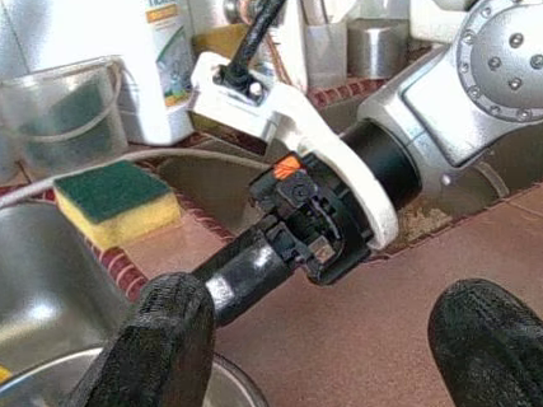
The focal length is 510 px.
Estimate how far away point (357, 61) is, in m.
0.697
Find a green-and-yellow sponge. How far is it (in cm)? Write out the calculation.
Pixel: (117, 204)
Edges: (67, 218), (170, 188)
Apparent size = sqrt((170 - 67)^2 + (218 - 188)^2) = 107 px
Real size: about 8.7 cm
Depth = focal length * real size / apparent size = 510 * 8.7 / 107 = 41.5 cm
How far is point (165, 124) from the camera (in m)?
0.531
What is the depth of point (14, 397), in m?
0.237
